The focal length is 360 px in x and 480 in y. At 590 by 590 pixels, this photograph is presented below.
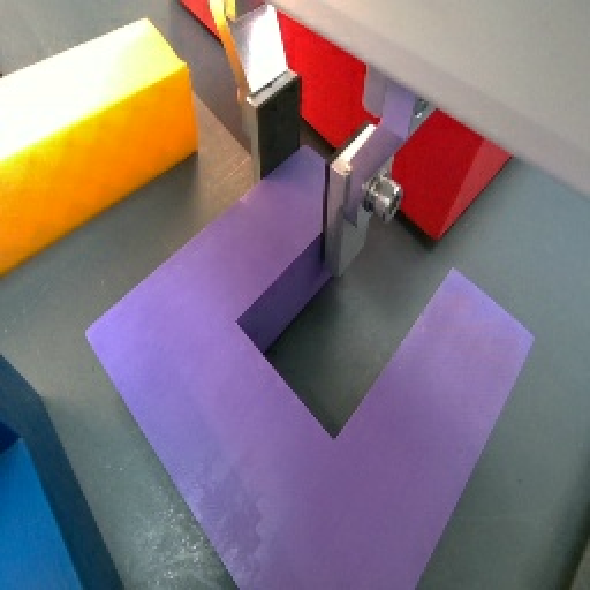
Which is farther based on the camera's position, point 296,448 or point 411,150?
point 411,150

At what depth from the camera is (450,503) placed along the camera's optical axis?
0.326 ft

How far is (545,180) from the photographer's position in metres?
0.202

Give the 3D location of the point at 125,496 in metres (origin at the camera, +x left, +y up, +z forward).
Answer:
(0.054, -0.050, 0.117)

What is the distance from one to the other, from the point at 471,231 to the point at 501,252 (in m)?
0.016

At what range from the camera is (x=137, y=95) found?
0.150 m

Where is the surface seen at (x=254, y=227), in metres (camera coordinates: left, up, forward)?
(0.014, 0.020, 0.144)

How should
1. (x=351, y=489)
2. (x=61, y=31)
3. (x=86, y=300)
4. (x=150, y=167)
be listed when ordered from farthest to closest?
(x=61, y=31), (x=150, y=167), (x=86, y=300), (x=351, y=489)

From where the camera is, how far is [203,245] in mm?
139

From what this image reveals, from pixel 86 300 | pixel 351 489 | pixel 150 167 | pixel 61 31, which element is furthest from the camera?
pixel 61 31

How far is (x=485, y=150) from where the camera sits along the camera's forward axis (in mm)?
142

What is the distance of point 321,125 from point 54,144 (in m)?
0.124

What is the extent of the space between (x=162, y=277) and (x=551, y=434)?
0.509 feet

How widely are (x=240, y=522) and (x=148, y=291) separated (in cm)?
6.8

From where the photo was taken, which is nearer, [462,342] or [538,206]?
[462,342]

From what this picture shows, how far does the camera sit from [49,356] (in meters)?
0.136

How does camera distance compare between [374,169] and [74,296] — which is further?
[74,296]

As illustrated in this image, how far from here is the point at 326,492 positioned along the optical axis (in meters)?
0.100

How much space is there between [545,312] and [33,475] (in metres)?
0.196

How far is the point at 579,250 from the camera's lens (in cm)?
18.1

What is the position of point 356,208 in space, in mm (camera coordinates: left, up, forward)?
(-24, 23, 129)

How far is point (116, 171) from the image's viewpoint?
0.530 feet

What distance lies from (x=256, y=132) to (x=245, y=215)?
0.025 meters
